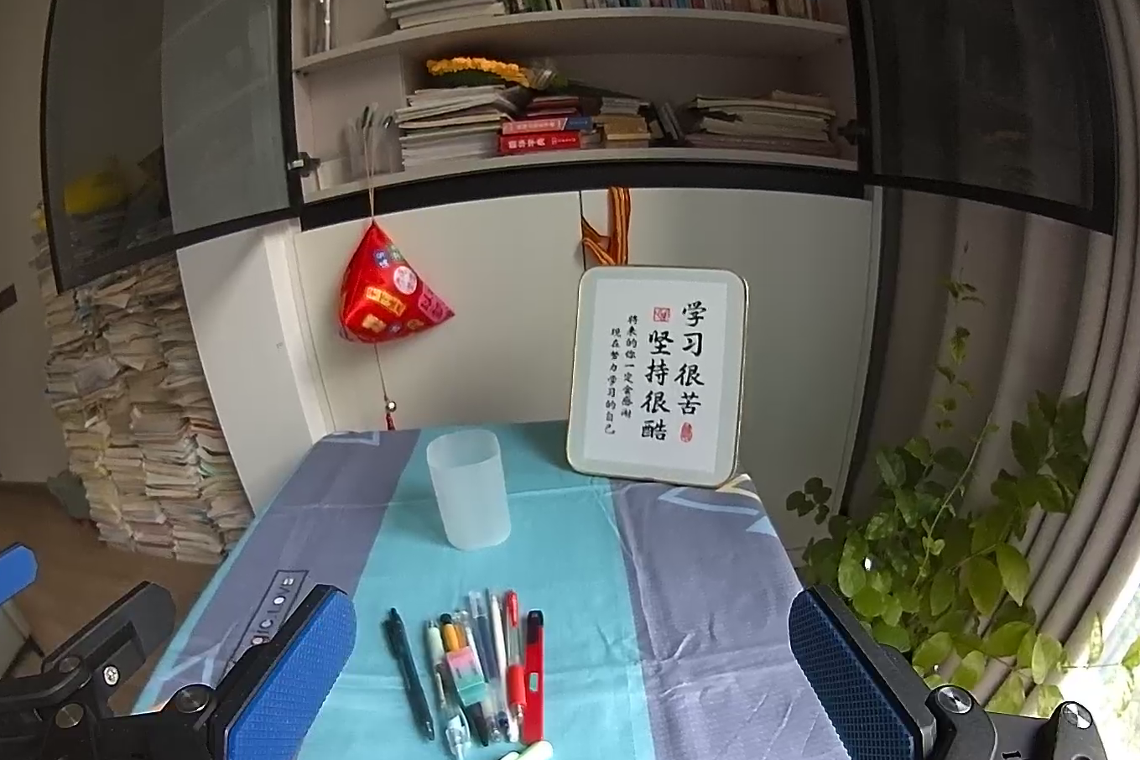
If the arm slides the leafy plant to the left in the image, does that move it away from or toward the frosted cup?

toward

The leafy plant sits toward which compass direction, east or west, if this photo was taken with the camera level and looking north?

east

